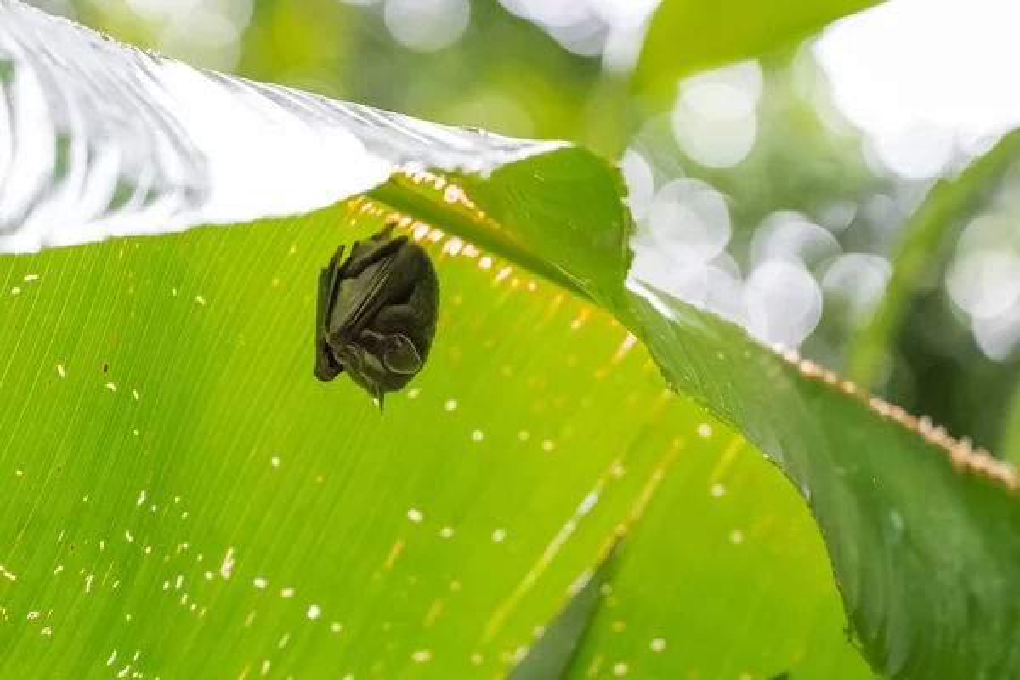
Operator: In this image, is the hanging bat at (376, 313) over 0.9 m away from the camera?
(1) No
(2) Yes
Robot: (1) No
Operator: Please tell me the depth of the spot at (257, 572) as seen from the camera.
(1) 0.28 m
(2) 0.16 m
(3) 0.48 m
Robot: (3) 0.48 m
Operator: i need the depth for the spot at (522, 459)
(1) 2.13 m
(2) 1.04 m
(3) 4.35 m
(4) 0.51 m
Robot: (4) 0.51 m
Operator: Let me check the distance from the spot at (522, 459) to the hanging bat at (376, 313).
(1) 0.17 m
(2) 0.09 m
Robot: (2) 0.09 m
